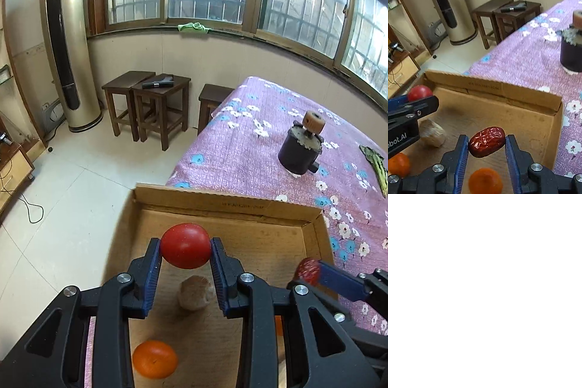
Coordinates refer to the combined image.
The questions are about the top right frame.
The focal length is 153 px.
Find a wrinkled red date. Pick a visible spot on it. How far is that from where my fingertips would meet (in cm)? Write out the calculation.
Where the fingertips would meet: pixel (487, 142), depth ≈ 12.9 cm
Wrinkled red date: pixel (487, 141), depth ≈ 11.6 cm
Forward = object depth - fingertip depth = 11.6 - 12.9 = -1.3 cm
Right of the fingertips ≈ 0.0 cm
Down from the fingertips ≈ -0.4 cm
Straight-line distance = √(forward² + right² + down²) = √((-1.3)² + 0.0² + (-0.4)²) = 1.4 cm
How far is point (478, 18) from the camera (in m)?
1.32
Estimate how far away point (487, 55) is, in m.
0.29
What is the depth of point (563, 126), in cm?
17.2
